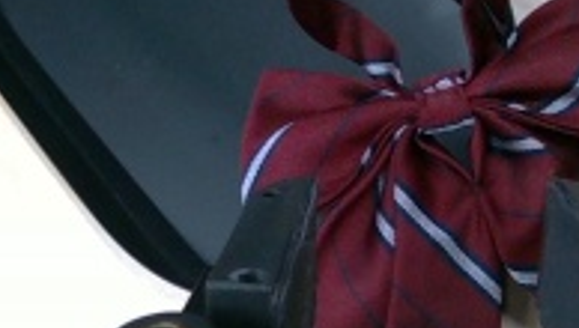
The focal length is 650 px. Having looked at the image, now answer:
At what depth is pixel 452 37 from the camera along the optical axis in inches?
9.03

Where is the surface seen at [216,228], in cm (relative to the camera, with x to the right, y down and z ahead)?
(-2.5, 2.3, 23.4)

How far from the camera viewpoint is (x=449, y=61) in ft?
0.742

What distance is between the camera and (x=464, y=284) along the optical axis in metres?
0.174

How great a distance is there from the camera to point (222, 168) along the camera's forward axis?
9.54 inches

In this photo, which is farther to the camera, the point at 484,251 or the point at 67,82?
the point at 67,82

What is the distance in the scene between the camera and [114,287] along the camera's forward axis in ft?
0.794

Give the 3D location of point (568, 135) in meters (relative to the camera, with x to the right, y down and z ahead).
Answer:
(0.076, -0.008, 0.169)

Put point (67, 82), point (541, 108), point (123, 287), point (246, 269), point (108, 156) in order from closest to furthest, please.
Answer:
point (246, 269) < point (541, 108) < point (123, 287) < point (108, 156) < point (67, 82)

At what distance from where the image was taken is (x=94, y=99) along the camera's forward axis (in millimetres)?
274

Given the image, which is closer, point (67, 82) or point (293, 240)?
point (293, 240)

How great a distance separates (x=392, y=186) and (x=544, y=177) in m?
0.041

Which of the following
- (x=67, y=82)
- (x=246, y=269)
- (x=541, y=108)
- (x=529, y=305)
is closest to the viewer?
(x=246, y=269)

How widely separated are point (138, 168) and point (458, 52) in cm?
12.7

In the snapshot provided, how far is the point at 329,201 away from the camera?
0.618 feet

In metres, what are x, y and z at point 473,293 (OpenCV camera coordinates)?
(0.051, 0.036, 0.174)

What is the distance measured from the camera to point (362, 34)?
0.646 feet

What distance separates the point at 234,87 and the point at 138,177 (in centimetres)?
4.9

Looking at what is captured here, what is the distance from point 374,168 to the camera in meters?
0.183

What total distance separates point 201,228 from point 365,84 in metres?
0.082

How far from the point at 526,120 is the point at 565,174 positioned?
1.8 cm

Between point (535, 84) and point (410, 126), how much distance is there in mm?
36

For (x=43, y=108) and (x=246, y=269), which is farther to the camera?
(x=43, y=108)
